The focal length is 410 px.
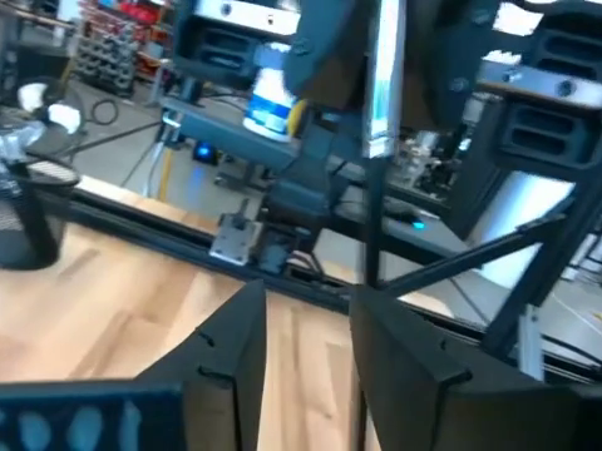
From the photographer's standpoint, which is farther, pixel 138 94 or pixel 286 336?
pixel 138 94

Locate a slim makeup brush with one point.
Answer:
(370, 238)

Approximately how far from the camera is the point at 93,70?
423.3cm

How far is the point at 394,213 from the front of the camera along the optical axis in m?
0.982

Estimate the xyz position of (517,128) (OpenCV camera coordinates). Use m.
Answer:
(0.086, -0.039, 0.168)

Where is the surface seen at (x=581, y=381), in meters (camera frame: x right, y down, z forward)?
(0.423, 0.237, 0.632)

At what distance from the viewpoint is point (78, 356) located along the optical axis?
0.321 metres

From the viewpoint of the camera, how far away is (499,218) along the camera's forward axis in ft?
12.502

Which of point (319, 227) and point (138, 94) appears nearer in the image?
point (319, 227)

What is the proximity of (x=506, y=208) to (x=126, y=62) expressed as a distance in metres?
4.177

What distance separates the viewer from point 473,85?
0.469 feet

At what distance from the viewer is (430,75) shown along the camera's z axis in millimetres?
141

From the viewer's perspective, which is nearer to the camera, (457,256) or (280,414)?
(280,414)

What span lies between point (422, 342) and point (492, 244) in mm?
541

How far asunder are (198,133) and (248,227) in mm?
301

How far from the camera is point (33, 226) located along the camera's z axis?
0.389 metres

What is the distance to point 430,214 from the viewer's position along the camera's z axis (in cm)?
115.2

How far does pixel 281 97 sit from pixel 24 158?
1.676 feet
